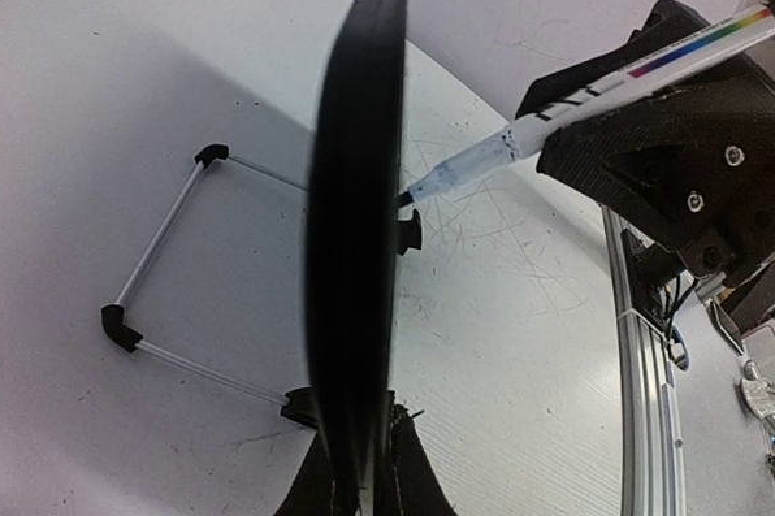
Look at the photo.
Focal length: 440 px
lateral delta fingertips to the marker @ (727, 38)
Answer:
100 mm right.
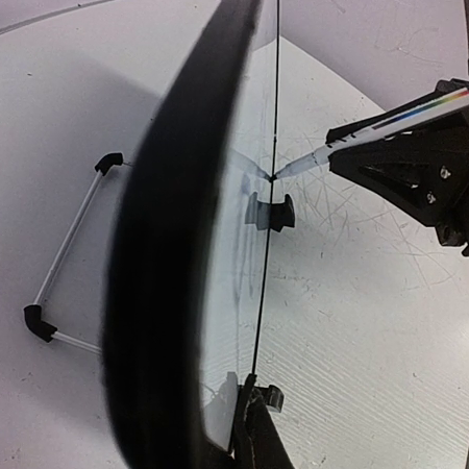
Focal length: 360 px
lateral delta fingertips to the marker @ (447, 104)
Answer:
119 mm right.
